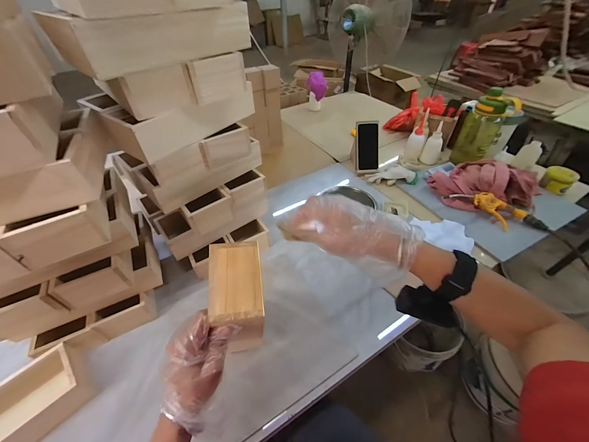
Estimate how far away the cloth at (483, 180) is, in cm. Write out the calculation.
Opposite edges: (428, 185), (537, 182)
Real size across the view ≈ 34.0 cm
Size in pixels = √((537 − 428)² + (185 − 182)²) = 109 px
Focal length ≈ 250 px
Distance = focal length × real size ÷ size in pixels = 250 × 34.0 ÷ 109 = 78.0 cm
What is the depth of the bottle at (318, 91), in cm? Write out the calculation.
Opposite edges: (315, 71), (318, 111)
Real size across the view ≈ 21.0 cm
Size in pixels = √((318 − 315)² + (111 − 71)²) = 40 px
Distance = focal length × real size ÷ size in pixels = 250 × 21.0 ÷ 40 = 131.2 cm
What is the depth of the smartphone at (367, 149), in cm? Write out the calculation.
Opposite edges: (367, 122), (367, 170)
Real size across the view ≈ 17.5 cm
Size in pixels = 170 − 122 = 48 px
Distance = focal length × real size ÷ size in pixels = 250 × 17.5 ÷ 48 = 91.1 cm
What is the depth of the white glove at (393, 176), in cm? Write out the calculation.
Opposite edges: (365, 179), (415, 172)
Real size across the view ≈ 18.1 cm
Size in pixels = √((415 − 365)² + (179 − 172)²) = 50 px
Distance = focal length × real size ÷ size in pixels = 250 × 18.1 ÷ 50 = 90.5 cm
